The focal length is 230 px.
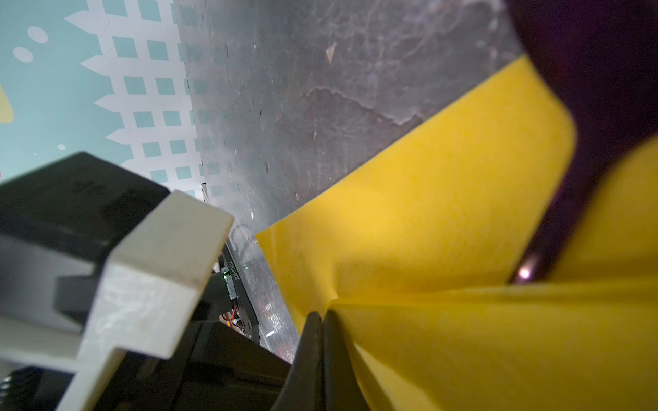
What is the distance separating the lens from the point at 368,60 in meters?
0.067

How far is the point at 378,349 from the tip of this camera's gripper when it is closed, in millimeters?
25

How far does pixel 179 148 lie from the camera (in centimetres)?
53.2

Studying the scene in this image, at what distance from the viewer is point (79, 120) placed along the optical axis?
0.424 m

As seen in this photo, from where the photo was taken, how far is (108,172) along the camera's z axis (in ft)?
0.203

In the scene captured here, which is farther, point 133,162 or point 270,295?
point 133,162

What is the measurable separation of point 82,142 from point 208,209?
22.43 inches

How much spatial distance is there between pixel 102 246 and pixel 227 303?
0.343m

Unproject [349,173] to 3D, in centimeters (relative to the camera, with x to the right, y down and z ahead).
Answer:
(1.0, -0.8, 8.5)

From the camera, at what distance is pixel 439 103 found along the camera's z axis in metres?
0.053

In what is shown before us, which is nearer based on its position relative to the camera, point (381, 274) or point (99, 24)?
point (381, 274)

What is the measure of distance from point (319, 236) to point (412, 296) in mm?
50

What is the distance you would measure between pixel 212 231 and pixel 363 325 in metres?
0.060

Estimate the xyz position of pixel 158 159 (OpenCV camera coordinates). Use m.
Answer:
(-0.371, -0.079, 0.518)

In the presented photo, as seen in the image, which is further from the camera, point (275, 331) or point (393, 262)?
point (275, 331)

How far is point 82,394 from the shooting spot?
0.201 ft

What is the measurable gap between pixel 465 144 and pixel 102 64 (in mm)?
600

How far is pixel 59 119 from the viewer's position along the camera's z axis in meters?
0.410

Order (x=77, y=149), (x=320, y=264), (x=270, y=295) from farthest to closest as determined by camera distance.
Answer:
1. (x=77, y=149)
2. (x=270, y=295)
3. (x=320, y=264)

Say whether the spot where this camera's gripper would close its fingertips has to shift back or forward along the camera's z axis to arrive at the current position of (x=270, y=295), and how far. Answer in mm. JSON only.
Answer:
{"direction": "forward", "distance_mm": 130}

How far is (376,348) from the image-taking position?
8.0cm

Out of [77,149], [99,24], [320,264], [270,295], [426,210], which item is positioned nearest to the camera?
[426,210]

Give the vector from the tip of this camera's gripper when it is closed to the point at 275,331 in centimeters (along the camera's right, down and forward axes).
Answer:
(-4.9, 8.1, 14.5)

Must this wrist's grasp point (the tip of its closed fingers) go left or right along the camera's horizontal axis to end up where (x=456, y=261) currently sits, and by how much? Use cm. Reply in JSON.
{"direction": "right", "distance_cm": 3.4}

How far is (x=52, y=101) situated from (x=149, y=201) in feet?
1.840

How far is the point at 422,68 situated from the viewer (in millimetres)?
55

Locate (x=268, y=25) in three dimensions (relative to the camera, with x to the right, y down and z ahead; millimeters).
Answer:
(-27, -80, 115)
